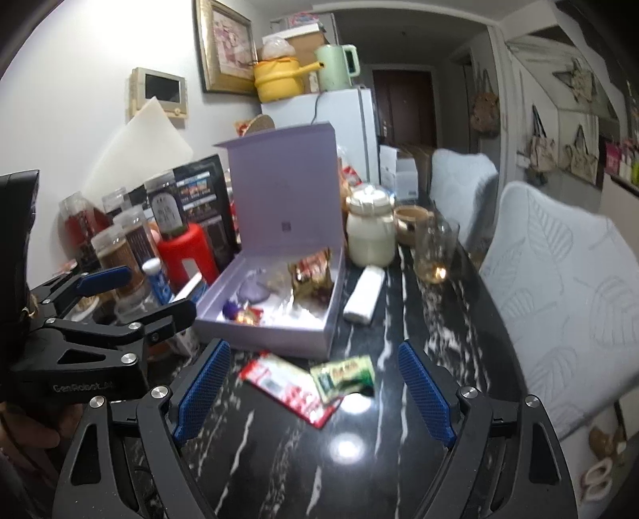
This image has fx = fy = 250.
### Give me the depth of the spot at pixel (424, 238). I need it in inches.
15.7 in.

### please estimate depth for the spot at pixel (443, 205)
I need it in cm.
75.0 cm.

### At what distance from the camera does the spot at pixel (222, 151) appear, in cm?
83.9 cm.

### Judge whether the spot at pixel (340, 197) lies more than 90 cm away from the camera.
No.

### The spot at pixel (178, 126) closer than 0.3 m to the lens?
No.

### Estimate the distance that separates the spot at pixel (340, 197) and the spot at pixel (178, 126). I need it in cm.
59.0 cm.

